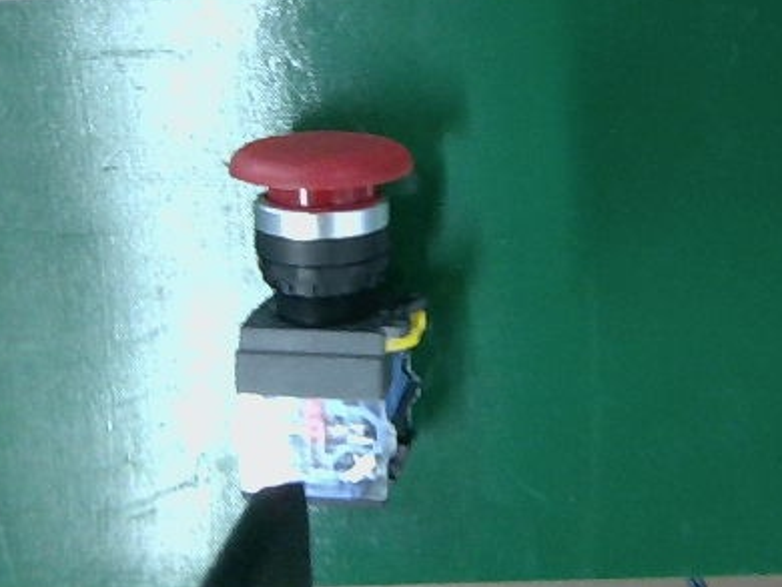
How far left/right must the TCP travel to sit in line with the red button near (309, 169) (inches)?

2.2 left

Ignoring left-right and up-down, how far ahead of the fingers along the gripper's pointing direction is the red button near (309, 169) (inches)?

1.6

